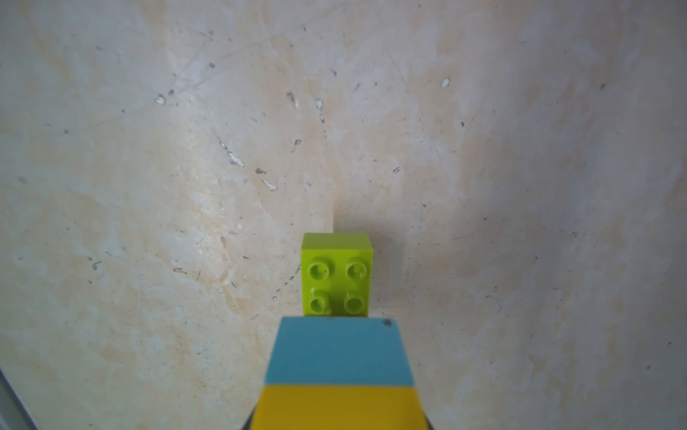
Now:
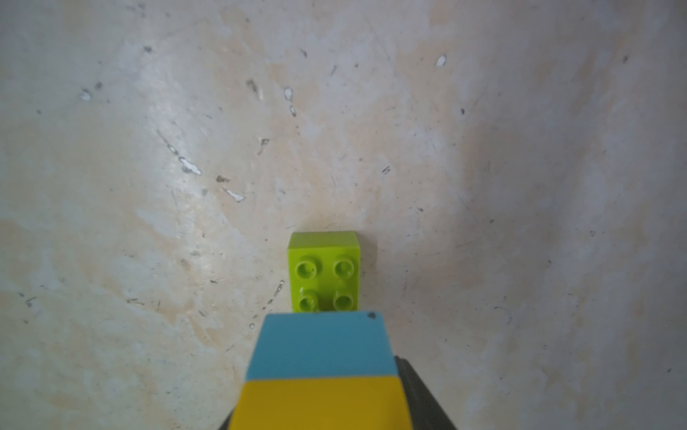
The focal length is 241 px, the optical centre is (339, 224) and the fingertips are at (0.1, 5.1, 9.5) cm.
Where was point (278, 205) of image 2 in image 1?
[305, 195]
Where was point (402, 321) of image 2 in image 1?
[404, 303]
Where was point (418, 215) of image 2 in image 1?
[422, 210]
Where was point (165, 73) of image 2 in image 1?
[223, 84]
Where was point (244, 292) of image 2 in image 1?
[270, 268]
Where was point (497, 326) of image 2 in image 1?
[488, 313]
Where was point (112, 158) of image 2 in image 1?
[174, 150]
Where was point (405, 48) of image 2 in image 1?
[416, 71]
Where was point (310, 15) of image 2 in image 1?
[341, 43]
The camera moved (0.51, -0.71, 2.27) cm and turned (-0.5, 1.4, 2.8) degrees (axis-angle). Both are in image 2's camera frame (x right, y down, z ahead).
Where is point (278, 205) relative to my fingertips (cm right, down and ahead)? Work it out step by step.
In image 1: (305, 195)
Lens distortion: small
With the camera's turn undone = (305, 195) rotated by (0.5, -1.4, -2.8) degrees = (297, 195)
Disparity in x = 297 - 278 = 19 px
Pixels from centre = 297 - 339 = -42 px
Depth = (focal length * move right - pixels from centre * move ahead) / disparity = (241 * 0.51 - (-42) * 2.27) / 19 = (122.91 - (-95.34)) / 19 = 218.25 / 19 = 11.5 cm
Right of the camera = (x - centre x) * depth / focal length = (278 - 339) * 11.5 / 241 = -2.9 cm
Down from the camera = (y - centre y) * depth / focal length = (205 - 224) * 11.5 / 241 = -0.9 cm
Offset = (right, down, depth) - fingertips = (-2.9, -0.9, 11.5) - (0.1, 5.1, 9.5) = (-3.0, -6.0, 2.0) cm
Between the fingers? no
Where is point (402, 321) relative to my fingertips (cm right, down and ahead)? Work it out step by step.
In image 1: (404, 303)
Lens distortion: small
With the camera's turn undone = (404, 303) rotated by (0.5, -1.4, -2.8) degrees = (401, 297)
Disparity in y = 297 - 321 = -24 px
Pixels from centre = 297 - 224 = 73 px
Depth = (focal length * move down - pixels from centre * move ahead) / disparity = (241 * (-0.71) - 73 * 2.27) / (-24) = (-171.11 - 165.71) / (-24) = -336.82 / (-24) = 14.0 cm
Right of the camera: about 3.7 cm
Down from the camera: about 5.2 cm
Offset = (right, down, depth) - fingertips = (3.7, 5.2, 14.0) - (0.1, 5.1, 9.5) = (3.6, 0.1, 4.5) cm
Between the fingers? no
